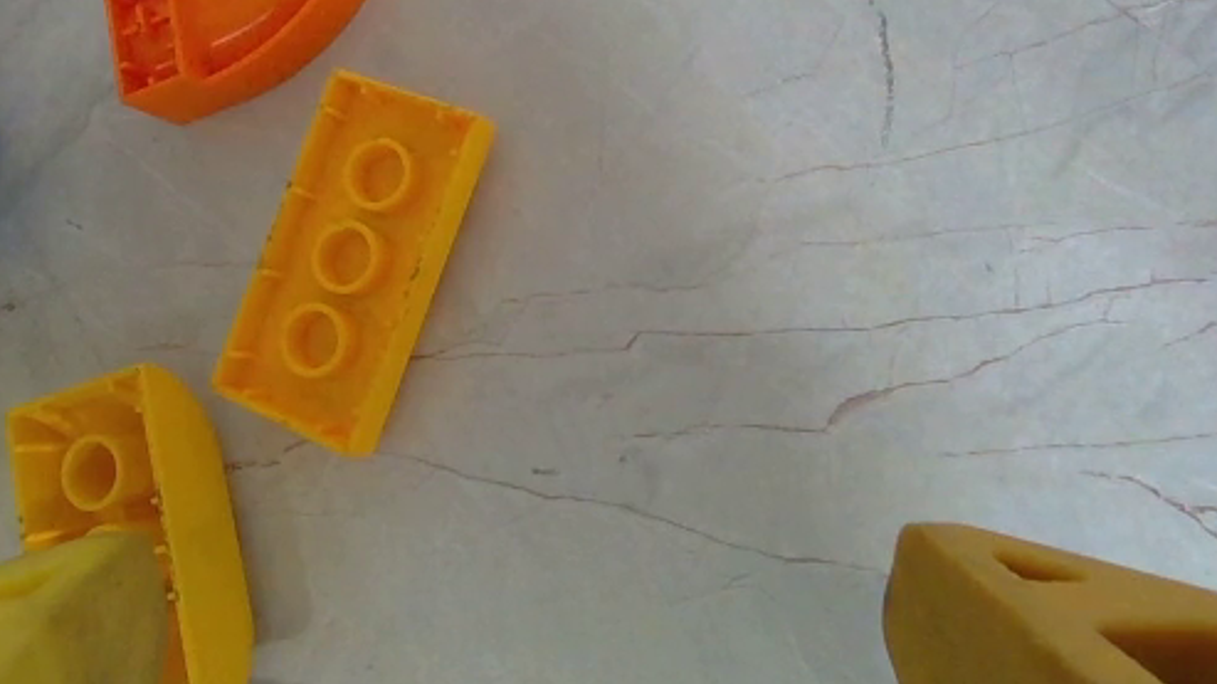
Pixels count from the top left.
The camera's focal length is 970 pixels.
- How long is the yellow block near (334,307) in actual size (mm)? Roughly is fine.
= 64
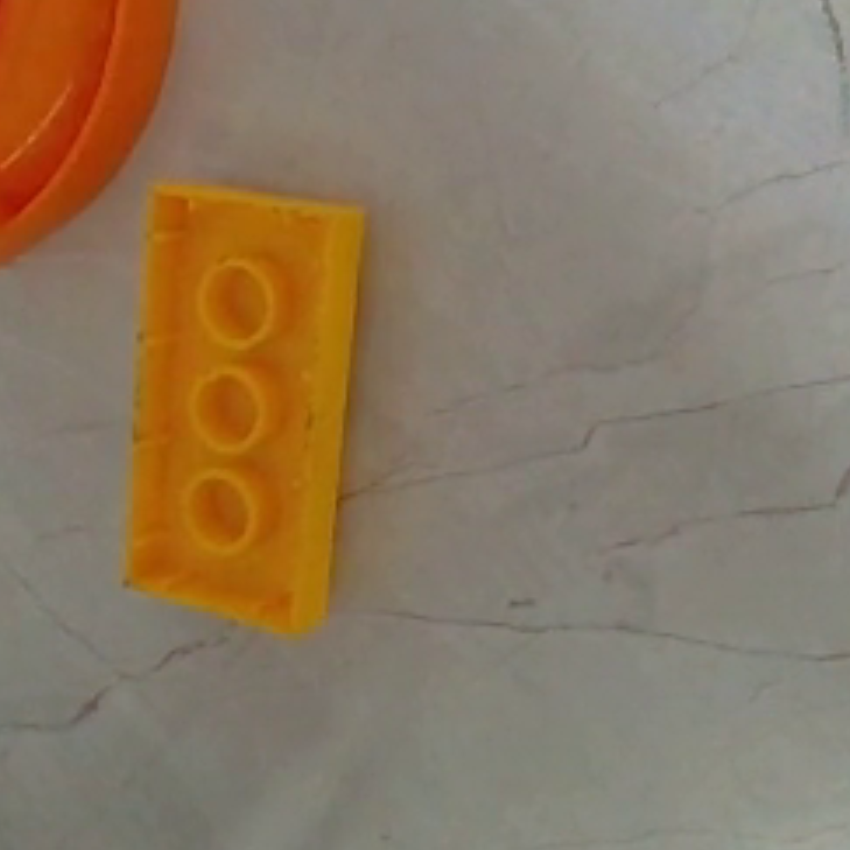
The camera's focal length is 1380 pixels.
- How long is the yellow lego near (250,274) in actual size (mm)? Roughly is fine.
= 63
